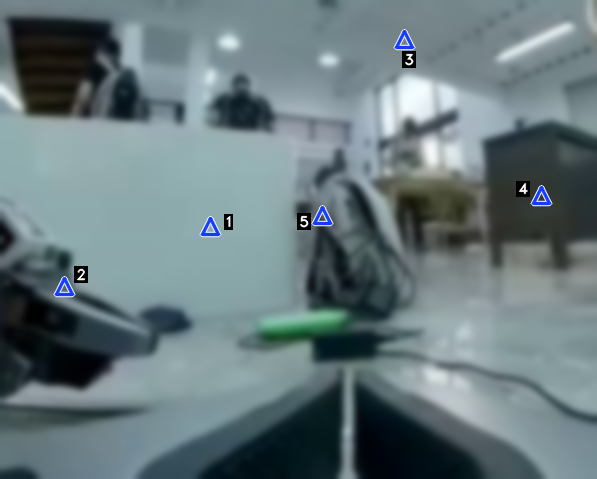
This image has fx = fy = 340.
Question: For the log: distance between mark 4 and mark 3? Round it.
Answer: About 3.61 metres.

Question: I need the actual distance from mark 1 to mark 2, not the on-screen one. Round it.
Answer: About 0.76 metres.

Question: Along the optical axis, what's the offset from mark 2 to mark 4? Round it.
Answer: About 1.19 metres.

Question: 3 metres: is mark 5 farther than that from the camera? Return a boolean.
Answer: False

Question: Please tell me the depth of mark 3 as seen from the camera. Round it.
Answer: About 4.09 metres.

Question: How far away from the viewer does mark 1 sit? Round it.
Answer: About 1.06 metres.

